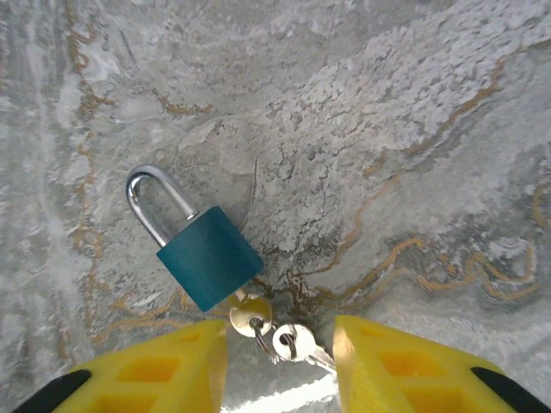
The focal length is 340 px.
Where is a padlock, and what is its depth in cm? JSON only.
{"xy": [209, 257], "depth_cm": 9.9}
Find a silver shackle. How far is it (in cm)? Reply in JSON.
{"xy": [144, 171], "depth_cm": 11.0}
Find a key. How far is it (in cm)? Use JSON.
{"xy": [294, 342], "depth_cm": 10.9}
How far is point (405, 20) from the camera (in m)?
0.104
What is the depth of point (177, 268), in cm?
10.1
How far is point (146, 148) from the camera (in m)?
0.111
